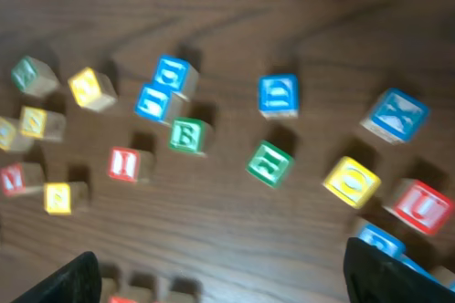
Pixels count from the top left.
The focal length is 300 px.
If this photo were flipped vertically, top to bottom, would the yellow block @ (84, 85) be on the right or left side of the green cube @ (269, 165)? left
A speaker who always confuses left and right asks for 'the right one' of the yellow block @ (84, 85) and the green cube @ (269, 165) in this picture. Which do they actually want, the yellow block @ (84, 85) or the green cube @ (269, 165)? the yellow block
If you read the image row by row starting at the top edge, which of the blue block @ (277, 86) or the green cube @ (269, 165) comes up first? the blue block
